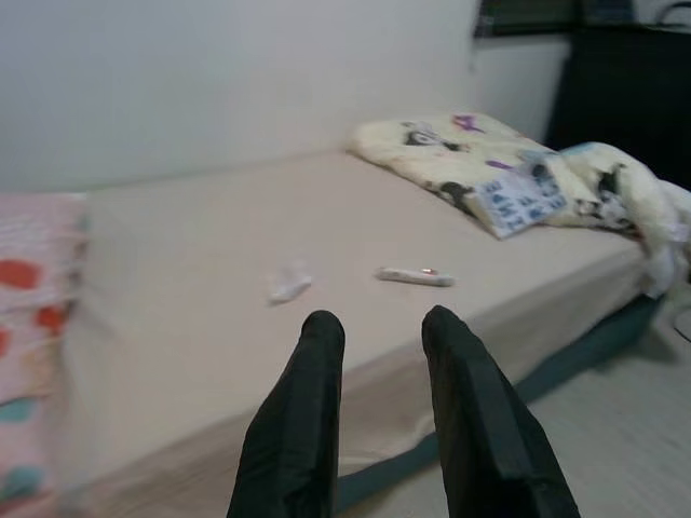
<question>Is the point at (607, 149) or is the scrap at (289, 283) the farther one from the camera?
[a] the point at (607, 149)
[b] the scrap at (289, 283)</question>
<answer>[a]</answer>
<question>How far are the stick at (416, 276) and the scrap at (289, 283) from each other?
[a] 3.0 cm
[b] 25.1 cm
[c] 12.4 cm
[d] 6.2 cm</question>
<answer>[b]</answer>
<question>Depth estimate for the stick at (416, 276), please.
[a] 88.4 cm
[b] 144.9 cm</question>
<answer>[a]</answer>
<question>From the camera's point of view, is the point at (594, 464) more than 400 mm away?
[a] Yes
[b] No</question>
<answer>[a]</answer>
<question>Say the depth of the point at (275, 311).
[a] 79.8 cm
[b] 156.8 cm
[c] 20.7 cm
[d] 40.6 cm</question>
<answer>[a]</answer>
